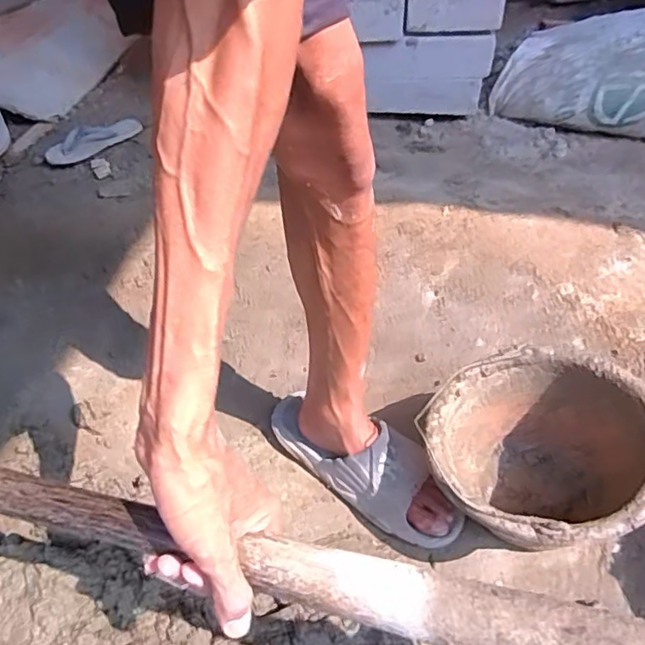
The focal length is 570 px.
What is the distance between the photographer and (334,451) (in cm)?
77.3

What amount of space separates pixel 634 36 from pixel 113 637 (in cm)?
158.9

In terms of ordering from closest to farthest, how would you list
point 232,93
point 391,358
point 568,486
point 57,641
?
point 232,93, point 57,641, point 568,486, point 391,358

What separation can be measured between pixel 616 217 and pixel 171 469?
101.7 cm

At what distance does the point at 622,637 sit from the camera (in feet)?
0.97

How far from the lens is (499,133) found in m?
1.40

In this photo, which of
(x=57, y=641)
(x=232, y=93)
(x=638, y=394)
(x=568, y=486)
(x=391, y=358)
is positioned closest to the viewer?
(x=232, y=93)

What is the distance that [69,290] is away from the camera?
100.0cm

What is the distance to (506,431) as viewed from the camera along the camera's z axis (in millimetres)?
816

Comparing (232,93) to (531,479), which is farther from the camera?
(531,479)

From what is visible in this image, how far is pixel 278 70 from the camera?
31.8 cm

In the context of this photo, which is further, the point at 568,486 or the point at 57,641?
the point at 568,486

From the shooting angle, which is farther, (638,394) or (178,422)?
(638,394)

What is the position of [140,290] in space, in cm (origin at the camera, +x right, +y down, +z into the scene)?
(-33.0, -5.3, 99.9)

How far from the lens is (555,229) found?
3.280 ft

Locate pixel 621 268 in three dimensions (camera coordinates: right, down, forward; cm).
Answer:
(45.8, -7.5, 93.3)

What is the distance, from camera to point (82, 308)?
97.9cm

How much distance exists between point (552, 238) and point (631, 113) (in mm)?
565

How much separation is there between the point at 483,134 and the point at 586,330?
2.161ft

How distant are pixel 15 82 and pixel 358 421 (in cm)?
151.8

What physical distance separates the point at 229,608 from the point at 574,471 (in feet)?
1.91

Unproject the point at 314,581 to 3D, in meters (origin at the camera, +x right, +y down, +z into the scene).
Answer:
(-0.006, 0.160, 0.333)

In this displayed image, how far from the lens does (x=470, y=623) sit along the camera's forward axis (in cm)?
30.7
